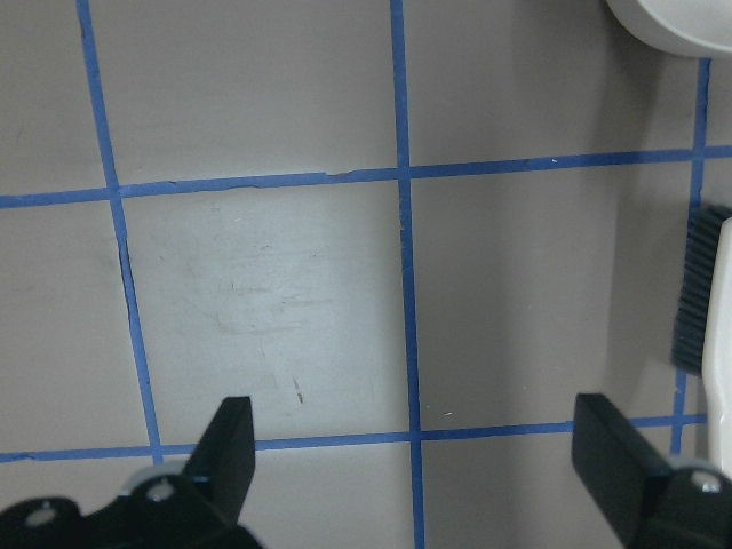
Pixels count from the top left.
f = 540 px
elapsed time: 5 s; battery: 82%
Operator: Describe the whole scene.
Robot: The camera looks down on a pale grey surface marked with a grid of blue lines. A brush with dark bristles and a white handle lies at the right edge, and part of a rounded white object shows in the top right corner. Two dark gripper fingers reach in from the bottom corners.
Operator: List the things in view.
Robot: There is a brush with a white handle, part of a rounded white object, a grey surface with blue grid lines, and two dark gripper fingers.
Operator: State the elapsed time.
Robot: The elapsed time is 5 s.
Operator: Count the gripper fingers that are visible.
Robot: There are two gripper fingers visible.
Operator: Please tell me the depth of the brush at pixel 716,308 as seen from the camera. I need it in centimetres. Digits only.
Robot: 41.2
